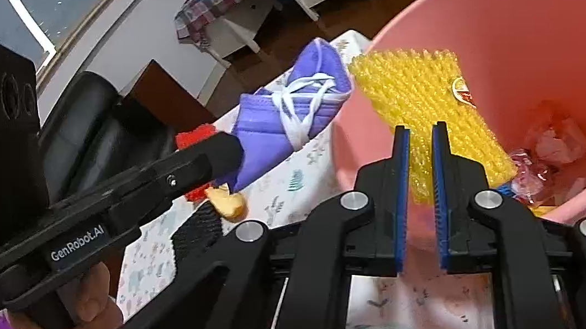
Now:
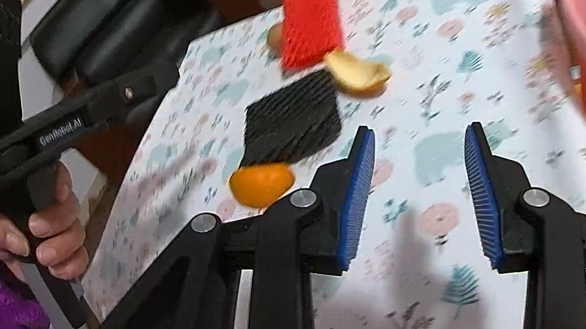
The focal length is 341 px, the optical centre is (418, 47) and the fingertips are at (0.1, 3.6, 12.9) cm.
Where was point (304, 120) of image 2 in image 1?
[202, 246]
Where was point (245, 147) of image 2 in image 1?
[176, 270]
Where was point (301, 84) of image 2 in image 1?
[196, 218]
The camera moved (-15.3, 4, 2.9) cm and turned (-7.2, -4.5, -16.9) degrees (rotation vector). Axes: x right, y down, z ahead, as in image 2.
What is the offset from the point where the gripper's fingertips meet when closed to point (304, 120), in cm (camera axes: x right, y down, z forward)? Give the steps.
Match in image 1: (202, 246)
Lens distortion: too large to triangulate
Depth by eye ≈ 26.3 cm
Right of the camera ≈ -9.4 cm
Down from the camera ≈ 5.9 cm
From the fingertips = (right, down, depth) − fingertips = (-9.4, 5.9, 26.3) − (0.1, 3.6, 12.9) = (-9.5, 2.3, 13.4) cm
Between the fingers? no
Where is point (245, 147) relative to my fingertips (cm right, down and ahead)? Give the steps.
Match in image 1: (176, 270)
Lens distortion: too large to triangulate
Depth by eye ≈ 25.9 cm
Right of the camera ≈ -15.0 cm
Down from the camera ≈ 8.7 cm
From the fingertips = (right, down, depth) − fingertips = (-15.0, 8.7, 25.9) − (0.1, 3.6, 12.9) = (-15.1, 5.1, 13.0) cm
Between the fingers? no
